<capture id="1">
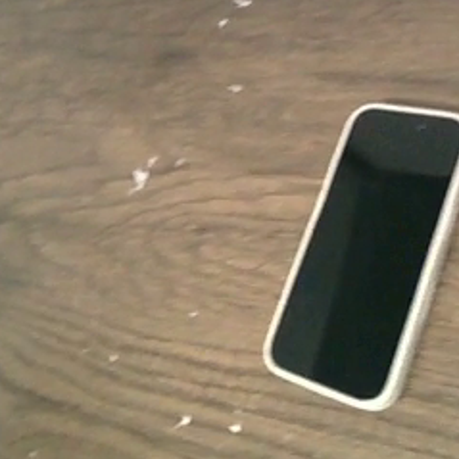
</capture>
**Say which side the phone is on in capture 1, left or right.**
Right.

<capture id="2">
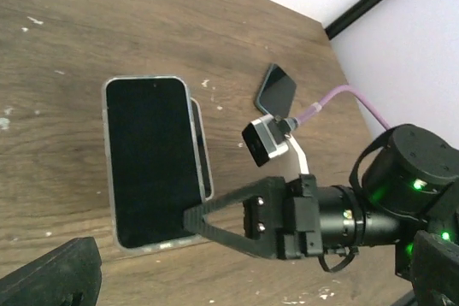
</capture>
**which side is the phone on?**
Left.

